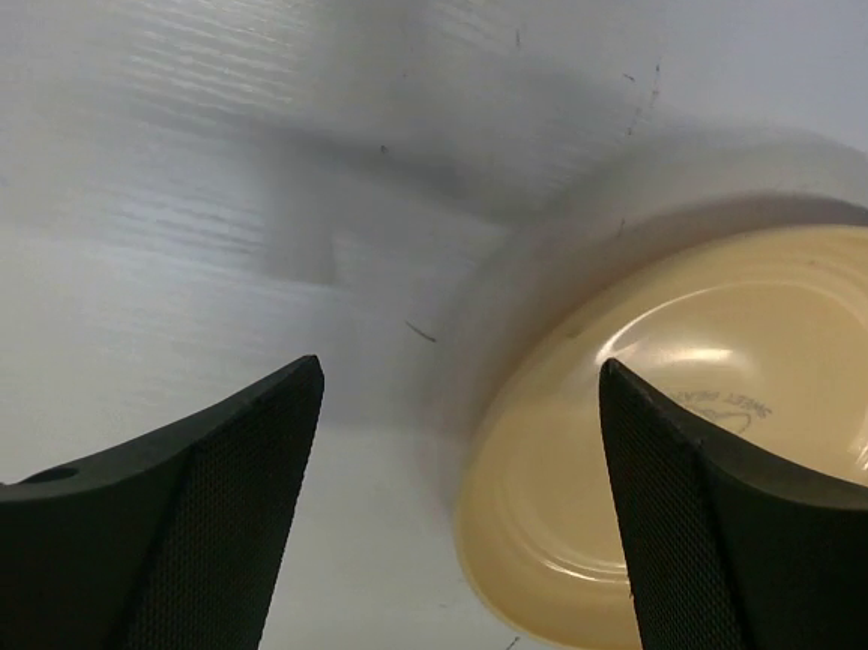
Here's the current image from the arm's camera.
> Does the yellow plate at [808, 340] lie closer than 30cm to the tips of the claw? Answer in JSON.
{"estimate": true}
